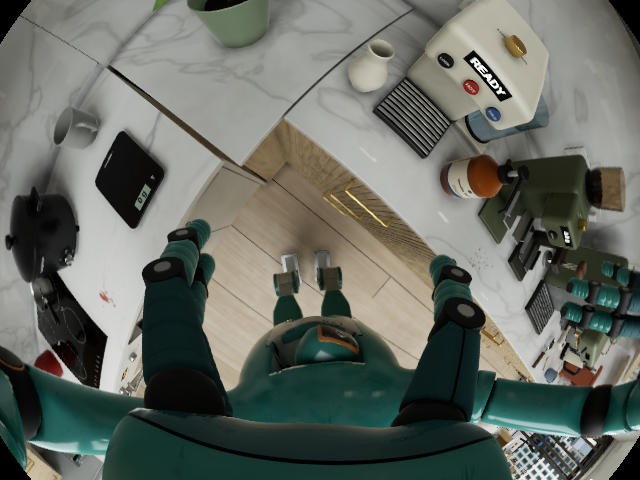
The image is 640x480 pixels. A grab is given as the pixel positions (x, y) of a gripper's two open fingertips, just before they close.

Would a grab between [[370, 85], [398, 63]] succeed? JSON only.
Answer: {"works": false, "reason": "slips"}

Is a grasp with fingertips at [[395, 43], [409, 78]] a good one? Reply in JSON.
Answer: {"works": false, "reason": "misses"}

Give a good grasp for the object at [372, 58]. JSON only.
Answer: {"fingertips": [[358, 52], [391, 69]]}

